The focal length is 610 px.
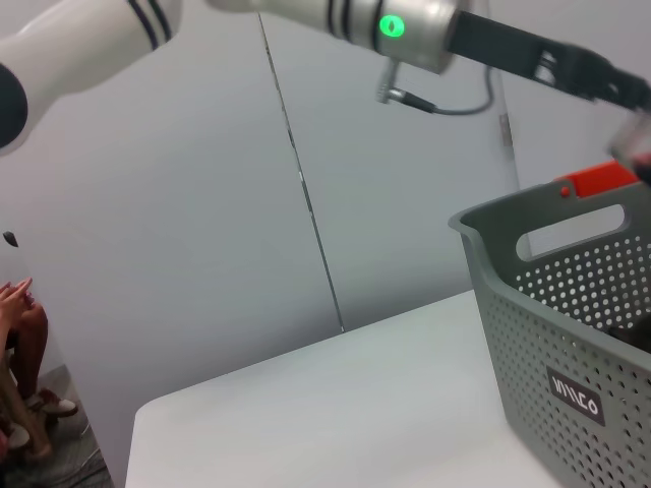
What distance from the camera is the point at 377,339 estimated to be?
79.8cm

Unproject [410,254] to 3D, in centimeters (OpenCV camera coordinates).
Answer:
(11.6, 1.3, 91.8)

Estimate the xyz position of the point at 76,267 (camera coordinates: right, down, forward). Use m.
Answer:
(-0.359, 0.030, 0.871)

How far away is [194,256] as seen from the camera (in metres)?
0.884

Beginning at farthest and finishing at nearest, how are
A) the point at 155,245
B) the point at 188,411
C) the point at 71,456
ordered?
the point at 71,456, the point at 155,245, the point at 188,411

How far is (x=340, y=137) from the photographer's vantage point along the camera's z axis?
2.840ft

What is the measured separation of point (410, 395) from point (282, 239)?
33.8 cm

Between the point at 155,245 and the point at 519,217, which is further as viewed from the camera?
the point at 155,245

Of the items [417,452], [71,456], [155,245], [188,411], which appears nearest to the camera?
[417,452]

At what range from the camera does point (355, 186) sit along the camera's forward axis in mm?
885

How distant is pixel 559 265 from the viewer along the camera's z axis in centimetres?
57.1

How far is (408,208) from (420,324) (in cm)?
18.4

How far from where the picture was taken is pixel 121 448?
3.102ft

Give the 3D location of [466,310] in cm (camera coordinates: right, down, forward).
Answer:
(17.7, 8.5, 81.5)

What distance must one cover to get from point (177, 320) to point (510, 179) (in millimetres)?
528

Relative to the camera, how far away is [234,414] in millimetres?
706

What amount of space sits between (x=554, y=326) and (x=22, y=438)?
2.332 m

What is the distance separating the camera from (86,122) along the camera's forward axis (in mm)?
825

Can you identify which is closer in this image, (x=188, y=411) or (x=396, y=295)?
(x=188, y=411)

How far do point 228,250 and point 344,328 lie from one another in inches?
8.33

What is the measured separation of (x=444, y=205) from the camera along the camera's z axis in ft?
2.968

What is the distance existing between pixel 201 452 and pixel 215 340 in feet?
0.948

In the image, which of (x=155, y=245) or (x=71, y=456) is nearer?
(x=155, y=245)
